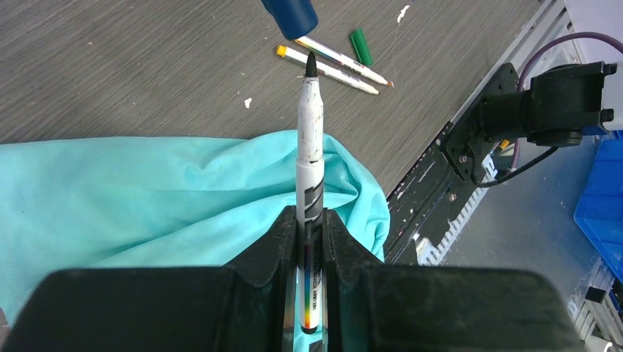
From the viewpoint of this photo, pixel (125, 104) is 25.8 cm away.
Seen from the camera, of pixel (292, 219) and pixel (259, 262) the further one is pixel (292, 219).
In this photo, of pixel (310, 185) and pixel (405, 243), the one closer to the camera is pixel (310, 185).
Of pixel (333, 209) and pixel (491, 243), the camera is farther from pixel (491, 243).
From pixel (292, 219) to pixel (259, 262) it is 4.2 cm.
